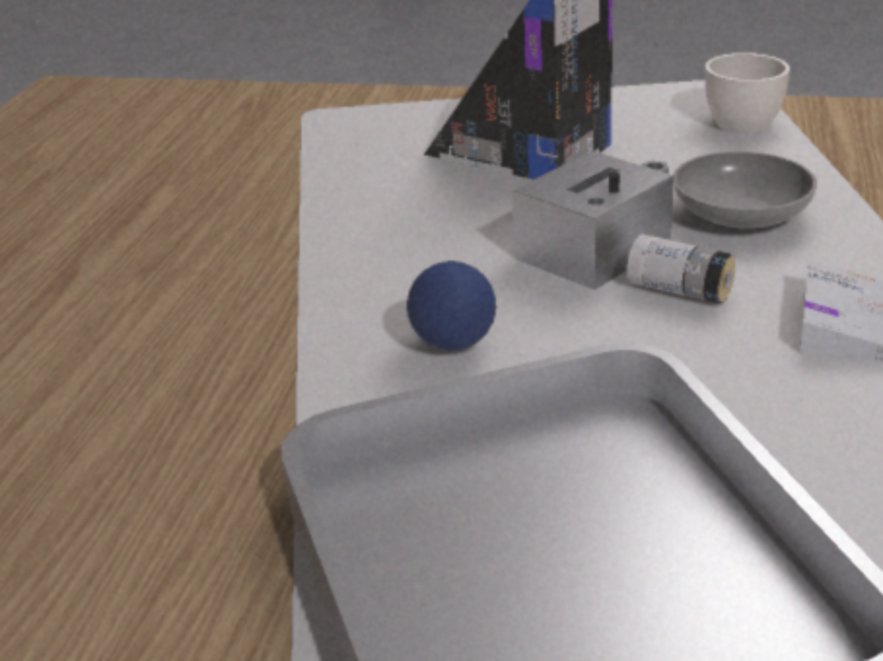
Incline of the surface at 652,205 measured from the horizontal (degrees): 90 deg
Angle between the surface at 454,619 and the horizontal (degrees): 0 deg
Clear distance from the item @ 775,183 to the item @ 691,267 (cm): 4.5 cm
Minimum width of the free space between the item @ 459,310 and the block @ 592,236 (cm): 6.3 cm
